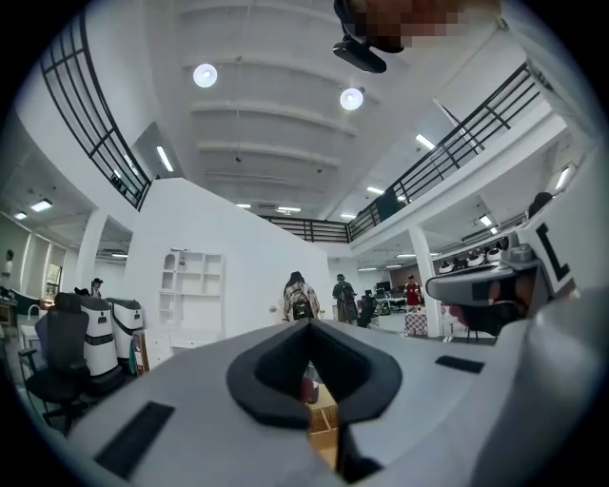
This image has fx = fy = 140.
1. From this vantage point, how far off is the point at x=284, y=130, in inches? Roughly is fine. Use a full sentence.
The point at x=284, y=130 sits 159 in from the camera.
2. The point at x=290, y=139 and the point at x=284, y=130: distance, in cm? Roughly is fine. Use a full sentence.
The point at x=290, y=139 and the point at x=284, y=130 sit about 39 cm from each other.
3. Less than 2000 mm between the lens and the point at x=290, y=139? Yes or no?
No
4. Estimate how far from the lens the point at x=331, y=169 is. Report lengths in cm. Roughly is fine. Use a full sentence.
The distance from the camera to the point at x=331, y=169 is 556 cm.
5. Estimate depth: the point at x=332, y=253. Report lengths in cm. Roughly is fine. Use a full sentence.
The z-distance from the camera to the point at x=332, y=253 is 439 cm.
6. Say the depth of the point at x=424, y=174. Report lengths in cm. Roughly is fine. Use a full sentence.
The distance from the camera to the point at x=424, y=174 is 318 cm.
